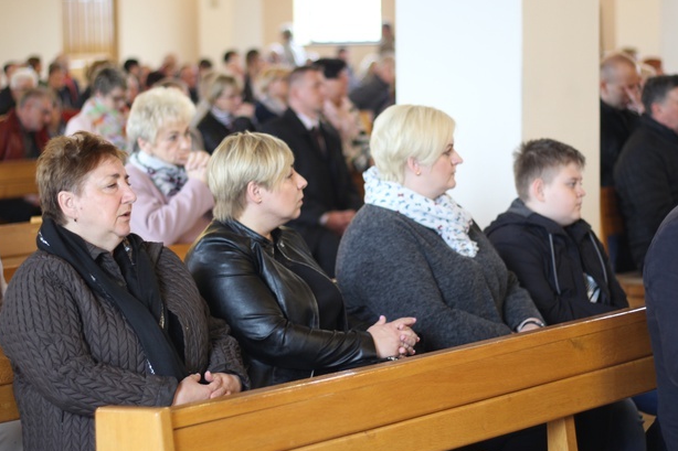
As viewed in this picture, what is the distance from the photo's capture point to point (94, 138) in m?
2.94

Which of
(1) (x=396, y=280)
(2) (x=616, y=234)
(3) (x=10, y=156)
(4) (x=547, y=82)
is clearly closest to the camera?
(1) (x=396, y=280)

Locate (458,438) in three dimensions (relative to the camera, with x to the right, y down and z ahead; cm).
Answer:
(28, 50, 268)

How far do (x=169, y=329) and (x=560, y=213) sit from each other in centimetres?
148

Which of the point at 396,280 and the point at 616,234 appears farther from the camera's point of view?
the point at 616,234

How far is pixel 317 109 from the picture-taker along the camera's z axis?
5.94 m

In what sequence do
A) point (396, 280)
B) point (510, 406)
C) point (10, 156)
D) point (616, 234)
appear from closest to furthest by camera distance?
point (510, 406) → point (396, 280) → point (616, 234) → point (10, 156)

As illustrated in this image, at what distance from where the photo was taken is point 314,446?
2383 mm

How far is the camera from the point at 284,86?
818 centimetres

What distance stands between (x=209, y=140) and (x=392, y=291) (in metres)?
3.50

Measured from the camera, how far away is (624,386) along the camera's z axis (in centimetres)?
310

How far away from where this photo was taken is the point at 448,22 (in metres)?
4.47

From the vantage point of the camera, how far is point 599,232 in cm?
475

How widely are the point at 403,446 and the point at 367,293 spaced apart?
0.90m

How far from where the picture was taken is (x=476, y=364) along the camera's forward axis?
2.71 meters

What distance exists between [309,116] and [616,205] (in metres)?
1.60

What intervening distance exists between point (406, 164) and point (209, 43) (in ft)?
44.1

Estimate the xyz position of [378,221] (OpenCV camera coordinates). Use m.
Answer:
(0.12, -0.01, 3.41)

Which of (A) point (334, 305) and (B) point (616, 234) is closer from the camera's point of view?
(A) point (334, 305)

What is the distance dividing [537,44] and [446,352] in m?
1.97

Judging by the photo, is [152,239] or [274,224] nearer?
[274,224]

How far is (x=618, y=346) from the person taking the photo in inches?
122

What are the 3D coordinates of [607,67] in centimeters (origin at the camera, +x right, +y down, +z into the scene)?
(163, -96, 685)
